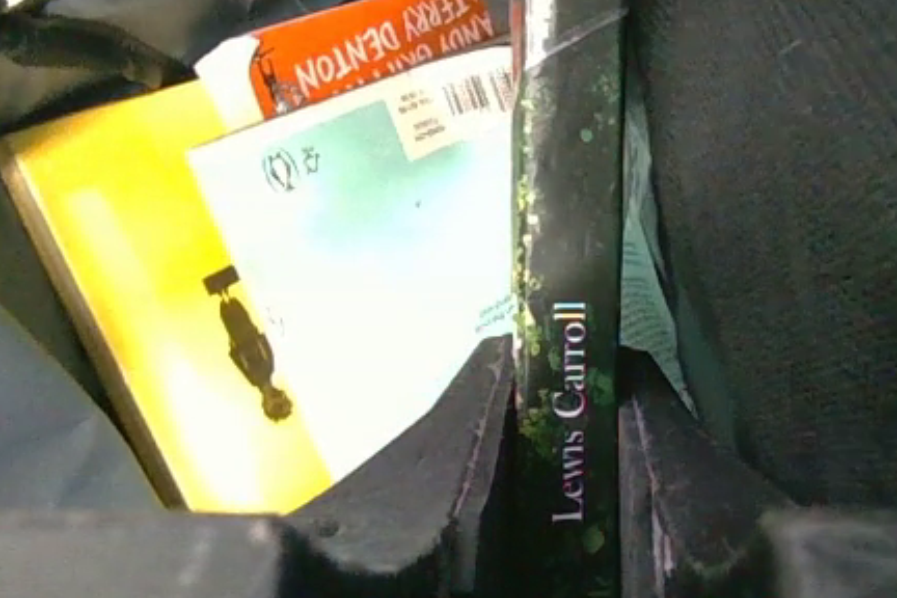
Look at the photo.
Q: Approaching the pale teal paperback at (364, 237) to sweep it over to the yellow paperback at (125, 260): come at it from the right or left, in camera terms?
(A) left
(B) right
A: B
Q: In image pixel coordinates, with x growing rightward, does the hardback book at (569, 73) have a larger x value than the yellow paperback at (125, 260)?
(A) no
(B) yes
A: B
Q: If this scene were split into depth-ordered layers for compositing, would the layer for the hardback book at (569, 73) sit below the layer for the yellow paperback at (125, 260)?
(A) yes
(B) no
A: B
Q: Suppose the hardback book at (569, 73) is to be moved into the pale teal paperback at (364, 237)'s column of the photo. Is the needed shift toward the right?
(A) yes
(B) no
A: B
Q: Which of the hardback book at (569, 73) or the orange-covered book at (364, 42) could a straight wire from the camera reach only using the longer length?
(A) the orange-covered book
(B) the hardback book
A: A
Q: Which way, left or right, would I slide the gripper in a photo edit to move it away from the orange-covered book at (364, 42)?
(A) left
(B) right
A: B
